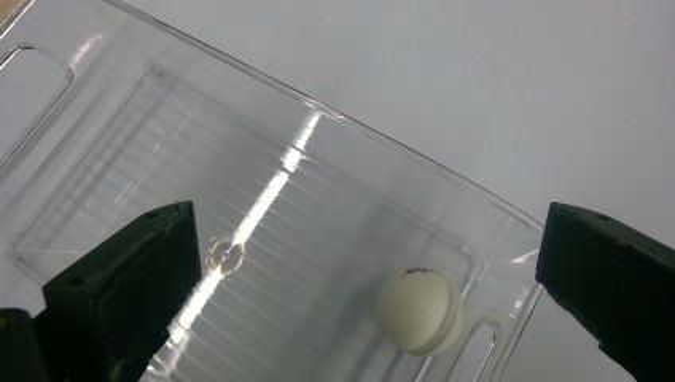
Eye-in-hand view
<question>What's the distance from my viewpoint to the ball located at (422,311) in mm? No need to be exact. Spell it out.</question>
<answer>One hundred forty-seven millimetres</answer>
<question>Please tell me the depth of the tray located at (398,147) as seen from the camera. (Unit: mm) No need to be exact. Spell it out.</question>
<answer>Two hundred eight millimetres</answer>
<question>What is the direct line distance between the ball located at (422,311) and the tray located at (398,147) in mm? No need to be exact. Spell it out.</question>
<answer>Ninety-nine millimetres</answer>
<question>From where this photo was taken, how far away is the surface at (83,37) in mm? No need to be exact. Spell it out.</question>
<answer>Two hundred forty-eight millimetres</answer>
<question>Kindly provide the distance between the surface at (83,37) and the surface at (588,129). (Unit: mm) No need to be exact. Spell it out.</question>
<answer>Three hundred forty-three millimetres</answer>
